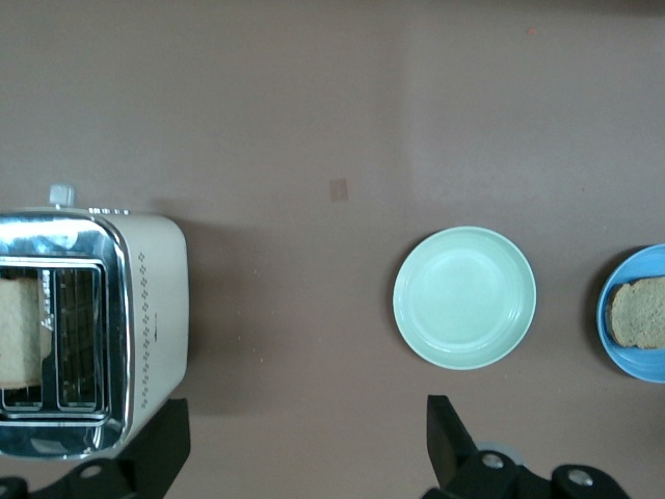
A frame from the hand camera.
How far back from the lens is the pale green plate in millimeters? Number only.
568

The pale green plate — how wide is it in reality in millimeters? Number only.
199

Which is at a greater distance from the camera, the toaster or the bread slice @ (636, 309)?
bread slice

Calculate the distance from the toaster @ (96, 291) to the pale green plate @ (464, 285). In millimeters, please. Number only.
452

